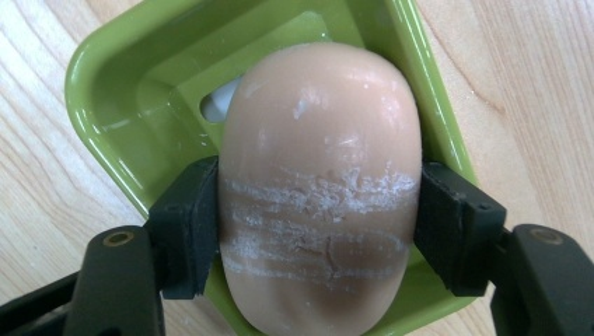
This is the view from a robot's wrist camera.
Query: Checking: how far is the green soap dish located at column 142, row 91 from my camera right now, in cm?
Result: Roughly 10.0 cm from the viewpoint.
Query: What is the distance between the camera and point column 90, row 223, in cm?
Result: About 12.6 cm.
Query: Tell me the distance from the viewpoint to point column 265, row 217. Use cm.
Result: 7.6 cm, roughly.
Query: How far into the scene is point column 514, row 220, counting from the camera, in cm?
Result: It's about 14.0 cm away.
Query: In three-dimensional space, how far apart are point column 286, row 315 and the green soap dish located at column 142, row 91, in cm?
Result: approx 8.3 cm
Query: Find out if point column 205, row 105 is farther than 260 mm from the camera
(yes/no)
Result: no
